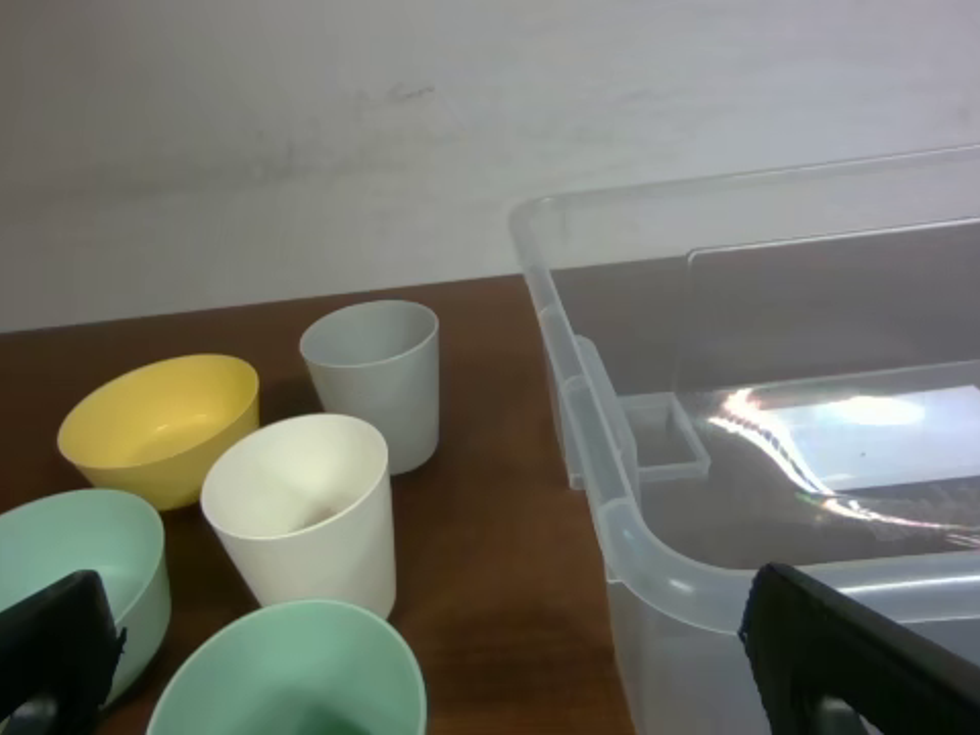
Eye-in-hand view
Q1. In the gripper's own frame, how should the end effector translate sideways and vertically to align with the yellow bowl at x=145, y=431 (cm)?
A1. 19.6 cm to the left, 16.1 cm down

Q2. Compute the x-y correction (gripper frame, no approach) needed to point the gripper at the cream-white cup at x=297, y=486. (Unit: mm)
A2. 65 mm to the left, 113 mm down

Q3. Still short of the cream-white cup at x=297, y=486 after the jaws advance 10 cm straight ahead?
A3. yes

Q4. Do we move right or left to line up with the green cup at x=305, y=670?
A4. left

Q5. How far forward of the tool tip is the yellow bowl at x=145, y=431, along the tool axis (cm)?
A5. 30.9 cm

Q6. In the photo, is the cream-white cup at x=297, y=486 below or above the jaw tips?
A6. above

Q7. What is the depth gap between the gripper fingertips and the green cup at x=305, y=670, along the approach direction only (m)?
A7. 0.079 m

